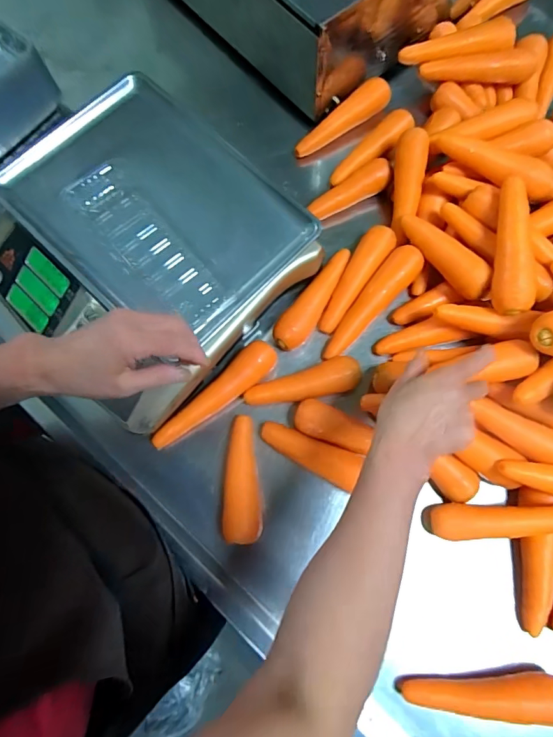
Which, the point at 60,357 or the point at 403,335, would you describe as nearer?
the point at 60,357

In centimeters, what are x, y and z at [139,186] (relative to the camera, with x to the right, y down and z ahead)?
(-16.5, -22.2, 53.9)

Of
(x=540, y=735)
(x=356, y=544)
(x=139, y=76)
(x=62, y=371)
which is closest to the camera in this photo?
(x=356, y=544)

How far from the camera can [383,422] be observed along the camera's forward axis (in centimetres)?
38.6

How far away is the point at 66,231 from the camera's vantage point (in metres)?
0.533

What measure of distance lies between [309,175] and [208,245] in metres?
0.277

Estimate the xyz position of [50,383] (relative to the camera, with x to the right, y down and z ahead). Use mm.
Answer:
(-183, 12, 371)

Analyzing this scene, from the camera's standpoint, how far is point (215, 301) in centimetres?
50.1

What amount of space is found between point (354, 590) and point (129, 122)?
22.95 inches

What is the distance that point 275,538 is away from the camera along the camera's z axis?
544mm

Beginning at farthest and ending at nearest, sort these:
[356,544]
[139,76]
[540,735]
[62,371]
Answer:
[139,76] > [540,735] > [62,371] > [356,544]

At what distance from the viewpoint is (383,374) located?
1.803 ft

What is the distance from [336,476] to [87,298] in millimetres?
370

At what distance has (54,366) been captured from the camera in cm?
36.8

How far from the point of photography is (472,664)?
0.509 meters

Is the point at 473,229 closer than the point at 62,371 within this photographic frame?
No

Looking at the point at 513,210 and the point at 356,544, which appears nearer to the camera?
the point at 356,544

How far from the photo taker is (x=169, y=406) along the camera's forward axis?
52.8cm

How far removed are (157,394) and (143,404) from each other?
0.076 feet

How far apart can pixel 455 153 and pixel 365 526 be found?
0.522 meters

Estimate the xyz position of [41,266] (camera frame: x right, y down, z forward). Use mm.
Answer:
(-293, -129, 568)

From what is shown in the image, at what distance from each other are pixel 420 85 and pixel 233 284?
0.526 metres

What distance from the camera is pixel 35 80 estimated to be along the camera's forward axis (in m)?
0.630
